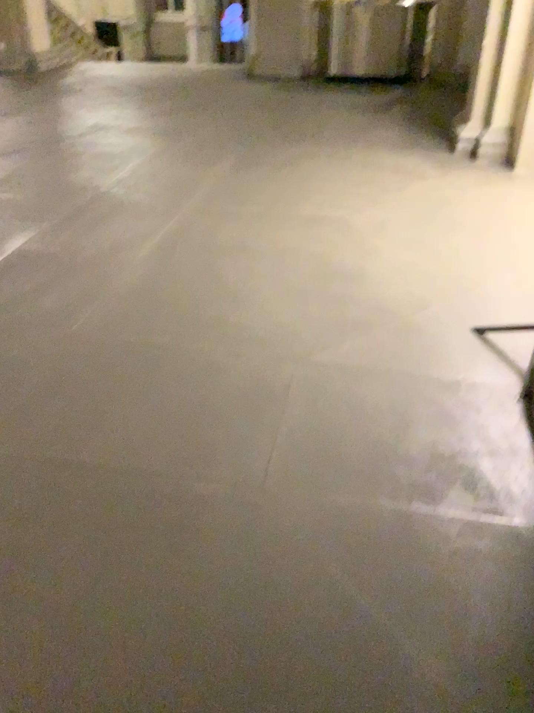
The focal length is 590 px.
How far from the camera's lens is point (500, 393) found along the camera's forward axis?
2248 mm

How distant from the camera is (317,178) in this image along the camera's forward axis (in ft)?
15.4

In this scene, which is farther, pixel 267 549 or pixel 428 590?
pixel 267 549

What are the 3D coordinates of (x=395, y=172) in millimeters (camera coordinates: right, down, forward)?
(1059, -1443, 4871)

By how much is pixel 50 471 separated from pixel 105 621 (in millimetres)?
606

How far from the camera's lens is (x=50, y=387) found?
2283mm

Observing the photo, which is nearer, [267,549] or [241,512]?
[267,549]

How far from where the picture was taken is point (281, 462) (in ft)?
6.32

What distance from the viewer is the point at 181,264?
3.24 meters

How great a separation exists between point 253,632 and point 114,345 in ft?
4.76

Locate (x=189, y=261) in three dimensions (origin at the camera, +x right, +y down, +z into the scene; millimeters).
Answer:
(-422, -478, 3268)

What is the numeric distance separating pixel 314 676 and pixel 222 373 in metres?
1.24

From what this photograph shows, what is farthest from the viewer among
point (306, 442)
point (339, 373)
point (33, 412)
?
point (339, 373)

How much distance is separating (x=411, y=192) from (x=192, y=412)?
9.80 feet

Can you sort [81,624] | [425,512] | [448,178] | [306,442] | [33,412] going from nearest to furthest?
[81,624] < [425,512] < [306,442] < [33,412] < [448,178]

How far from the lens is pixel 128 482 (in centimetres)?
185

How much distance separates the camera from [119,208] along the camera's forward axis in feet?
13.3

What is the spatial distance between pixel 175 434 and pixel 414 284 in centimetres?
159

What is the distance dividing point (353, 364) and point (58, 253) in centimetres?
193

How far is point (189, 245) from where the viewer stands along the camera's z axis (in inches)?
137

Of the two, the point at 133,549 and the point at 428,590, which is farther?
the point at 133,549

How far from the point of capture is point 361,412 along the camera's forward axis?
214 cm

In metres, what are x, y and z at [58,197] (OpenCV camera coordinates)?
(-1.49, -1.08, 4.27)
